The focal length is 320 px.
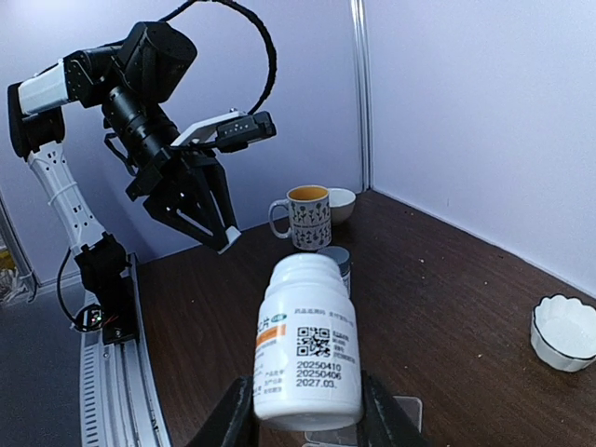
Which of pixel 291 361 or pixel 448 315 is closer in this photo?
pixel 291 361

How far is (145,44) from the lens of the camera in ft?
0.746

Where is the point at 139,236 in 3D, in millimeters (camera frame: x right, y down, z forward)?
(-401, 37, 708)

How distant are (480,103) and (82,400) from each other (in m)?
0.911

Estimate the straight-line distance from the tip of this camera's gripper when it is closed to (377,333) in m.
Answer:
0.389

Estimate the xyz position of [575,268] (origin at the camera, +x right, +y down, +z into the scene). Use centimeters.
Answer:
(54.7, 9.5, 46.4)

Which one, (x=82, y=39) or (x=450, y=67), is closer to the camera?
(x=82, y=39)

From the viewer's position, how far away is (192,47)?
265mm

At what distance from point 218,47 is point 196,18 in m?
0.090

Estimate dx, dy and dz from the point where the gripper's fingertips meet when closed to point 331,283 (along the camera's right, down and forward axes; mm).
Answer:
(8, -35, 8)

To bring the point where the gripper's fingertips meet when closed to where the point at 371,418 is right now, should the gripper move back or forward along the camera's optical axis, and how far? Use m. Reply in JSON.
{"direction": "back", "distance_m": 0.021}

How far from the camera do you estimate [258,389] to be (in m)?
0.076

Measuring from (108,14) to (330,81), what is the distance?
602 millimetres

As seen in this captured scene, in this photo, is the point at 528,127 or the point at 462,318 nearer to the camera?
the point at 462,318

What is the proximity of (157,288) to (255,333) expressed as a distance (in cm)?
25.5

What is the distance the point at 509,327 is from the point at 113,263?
662 mm

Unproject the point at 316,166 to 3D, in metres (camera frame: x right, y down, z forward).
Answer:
(0.039, -0.158, 0.898)

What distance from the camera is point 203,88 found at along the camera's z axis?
66.4 cm

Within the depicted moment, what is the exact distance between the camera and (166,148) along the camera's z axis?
0.833 feet

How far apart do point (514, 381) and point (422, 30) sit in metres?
0.753

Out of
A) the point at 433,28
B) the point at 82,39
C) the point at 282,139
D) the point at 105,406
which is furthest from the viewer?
the point at 282,139

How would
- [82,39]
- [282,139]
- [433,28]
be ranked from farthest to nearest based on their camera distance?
1. [282,139]
2. [433,28]
3. [82,39]

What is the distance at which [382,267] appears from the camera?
597 mm

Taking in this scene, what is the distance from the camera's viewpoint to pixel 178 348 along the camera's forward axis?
444 mm

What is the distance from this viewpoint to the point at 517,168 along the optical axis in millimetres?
542

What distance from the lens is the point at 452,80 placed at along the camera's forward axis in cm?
62.2

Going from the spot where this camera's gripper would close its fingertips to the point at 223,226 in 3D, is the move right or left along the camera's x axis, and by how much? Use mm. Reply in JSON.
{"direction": "left", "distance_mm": 77}
